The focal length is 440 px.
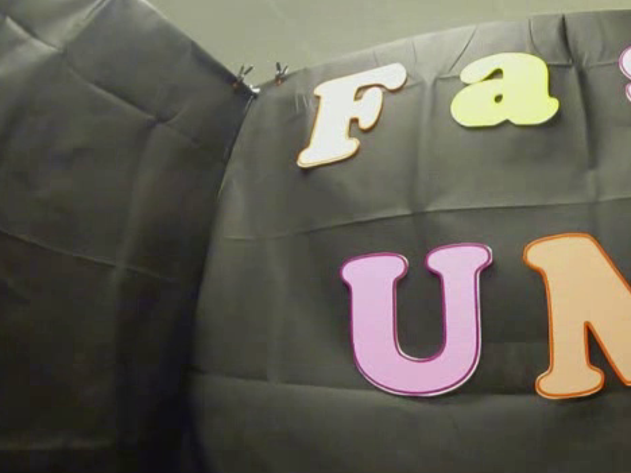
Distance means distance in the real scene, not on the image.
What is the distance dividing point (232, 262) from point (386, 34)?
75.49 inches

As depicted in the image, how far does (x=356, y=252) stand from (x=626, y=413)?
1.983 ft

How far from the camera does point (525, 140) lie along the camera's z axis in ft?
2.400

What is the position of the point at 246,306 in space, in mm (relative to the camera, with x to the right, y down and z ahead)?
(-169, 176, 987)

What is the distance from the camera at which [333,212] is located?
3.104ft

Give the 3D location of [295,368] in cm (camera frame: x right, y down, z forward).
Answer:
(-5.2, 29.7, 83.7)

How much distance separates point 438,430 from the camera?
2.032ft

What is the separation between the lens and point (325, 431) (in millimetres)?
738

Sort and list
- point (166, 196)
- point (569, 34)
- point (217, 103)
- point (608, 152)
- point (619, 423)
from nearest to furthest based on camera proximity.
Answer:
point (619, 423), point (608, 152), point (569, 34), point (166, 196), point (217, 103)

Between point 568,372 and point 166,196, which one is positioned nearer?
point 568,372

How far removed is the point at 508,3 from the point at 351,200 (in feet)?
5.818

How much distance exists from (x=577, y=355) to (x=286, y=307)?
1.970 ft

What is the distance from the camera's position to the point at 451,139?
0.837 meters

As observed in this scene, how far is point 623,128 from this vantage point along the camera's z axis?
0.612 m

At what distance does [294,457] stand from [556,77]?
40.85 inches

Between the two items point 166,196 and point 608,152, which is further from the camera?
point 166,196

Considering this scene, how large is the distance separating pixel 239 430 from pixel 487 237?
0.697m

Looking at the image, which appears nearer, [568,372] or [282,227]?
[568,372]

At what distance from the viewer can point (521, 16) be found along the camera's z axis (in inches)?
34.77

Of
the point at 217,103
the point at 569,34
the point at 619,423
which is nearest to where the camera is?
the point at 619,423

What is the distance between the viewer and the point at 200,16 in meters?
2.288

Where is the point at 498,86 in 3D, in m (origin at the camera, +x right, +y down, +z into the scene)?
(0.361, -0.383, 0.818)

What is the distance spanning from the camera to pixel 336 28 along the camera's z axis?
229.4cm
